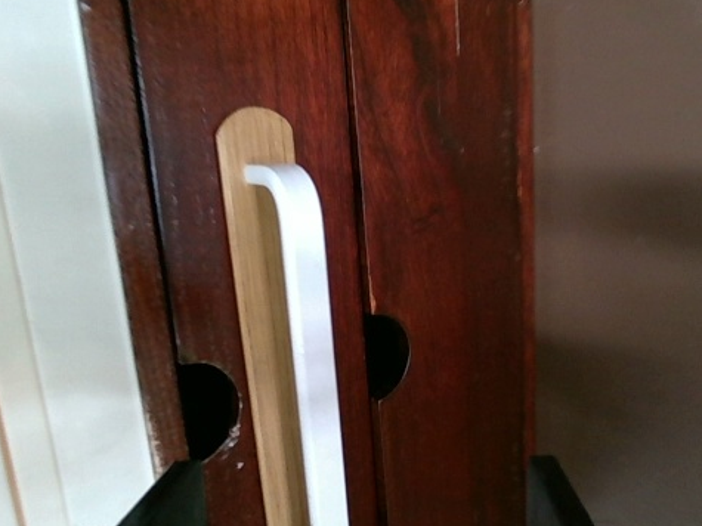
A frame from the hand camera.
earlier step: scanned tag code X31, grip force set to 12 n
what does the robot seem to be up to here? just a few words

reaching to open a cabinet or drawer

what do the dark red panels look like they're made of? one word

wood

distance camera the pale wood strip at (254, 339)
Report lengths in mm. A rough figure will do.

Around 225 mm.

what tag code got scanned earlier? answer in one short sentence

the tag code scanned earlier was X31.

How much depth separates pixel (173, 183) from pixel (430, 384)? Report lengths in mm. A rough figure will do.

Roughly 76 mm farther from the camera.

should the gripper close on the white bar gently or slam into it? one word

gently

